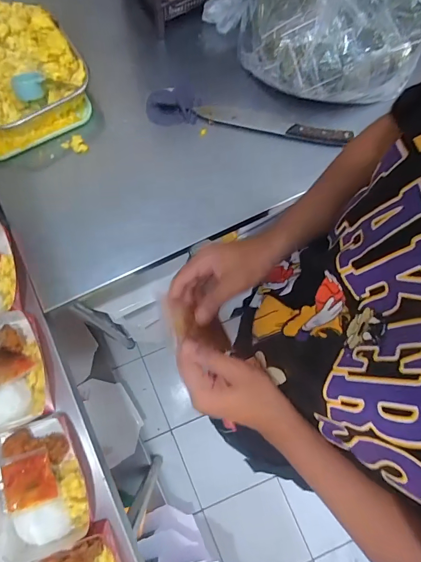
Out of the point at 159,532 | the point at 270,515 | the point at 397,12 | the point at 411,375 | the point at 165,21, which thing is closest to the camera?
the point at 411,375

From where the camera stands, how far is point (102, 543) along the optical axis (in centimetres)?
49.8

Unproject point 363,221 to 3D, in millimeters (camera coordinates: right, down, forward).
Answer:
(123, -47, 308)

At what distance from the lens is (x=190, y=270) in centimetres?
41.5

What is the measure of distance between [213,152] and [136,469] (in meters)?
1.01

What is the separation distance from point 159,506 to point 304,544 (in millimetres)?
547

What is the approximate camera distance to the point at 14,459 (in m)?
0.50

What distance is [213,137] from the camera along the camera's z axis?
69.1 cm

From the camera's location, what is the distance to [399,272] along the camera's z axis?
0.26 metres

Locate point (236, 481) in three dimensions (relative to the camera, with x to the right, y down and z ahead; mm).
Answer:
(86, 725, 1262)

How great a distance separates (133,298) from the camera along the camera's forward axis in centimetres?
83.9

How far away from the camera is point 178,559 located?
0.93 m

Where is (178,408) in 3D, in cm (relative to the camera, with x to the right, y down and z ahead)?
(-12.4, 48.3, 131.1)

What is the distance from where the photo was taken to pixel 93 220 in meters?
0.64

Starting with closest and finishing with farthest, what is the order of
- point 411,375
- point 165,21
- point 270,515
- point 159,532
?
point 411,375
point 165,21
point 159,532
point 270,515

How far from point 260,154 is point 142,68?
1.041 ft

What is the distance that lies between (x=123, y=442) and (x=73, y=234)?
2.565 feet

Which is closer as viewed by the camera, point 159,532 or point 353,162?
point 353,162

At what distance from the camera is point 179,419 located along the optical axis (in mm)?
1295

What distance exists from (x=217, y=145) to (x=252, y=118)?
7.9cm

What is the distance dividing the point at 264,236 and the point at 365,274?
6.12 inches

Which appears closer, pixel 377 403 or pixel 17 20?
pixel 377 403

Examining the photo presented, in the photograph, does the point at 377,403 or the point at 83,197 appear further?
the point at 83,197
